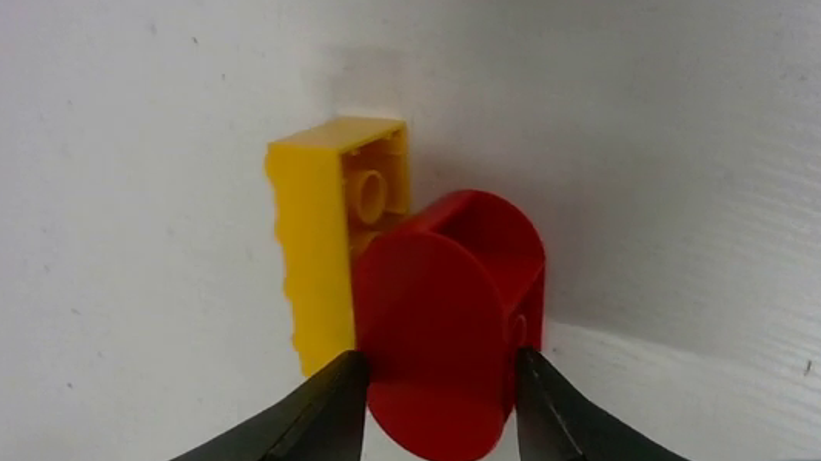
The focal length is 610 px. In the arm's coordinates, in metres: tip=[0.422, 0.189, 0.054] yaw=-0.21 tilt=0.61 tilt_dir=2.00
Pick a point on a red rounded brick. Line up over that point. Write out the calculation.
Red rounded brick: pixel (444, 332)
Spot straight below the gripper: (440, 360)
Error right in the picture: about 0.005 m
Error up in the picture: about 0.012 m
Picture right, in the arm's axes = (cos(yaw), sin(yaw)) = (cos(-0.21), sin(-0.21)) = (0.978, -0.208)
Picture up, in the arm's axes = (-sin(yaw), cos(yaw)) = (0.208, 0.978)
Move = error right * picture right + error up * picture up = 0.005 * (0.978, -0.208) + 0.012 * (0.208, 0.978) = (0.007, 0.011) m
New position = tip + move = (0.422, 0.189) + (0.007, 0.011) = (0.429, 0.200) m
Length of the move = sqrt(0.007^2 + 0.011^2) = 0.013 m
Already lined up (within 0.02 m)? 0.013 < 0.02, so yes
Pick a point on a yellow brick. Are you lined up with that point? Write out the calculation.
Yellow brick: pixel (336, 216)
Spot straight below the gripper: (440, 360)
Error right in the picture: about -0.020 m
Error up in the picture: about 0.037 m
Picture right, in the arm's axes = (cos(yaw), sin(yaw)) = (cos(-0.21), sin(-0.21)) = (0.978, -0.208)
Picture up, in the arm's axes = (-sin(yaw), cos(yaw)) = (0.208, 0.978)
Move = error right * picture right + error up * picture up = -0.020 * (0.978, -0.208) + 0.037 * (0.208, 0.978) = (-0.012, 0.040) m
New position = tip + move = (0.422, 0.189) + (-0.012, 0.040) = (0.410, 0.229) m
Length of the move = sqrt((-0.012)^2 + 0.040^2) = 0.042 m
Lined up (within 0.02 m)? 0.042 >= 0.02, so no
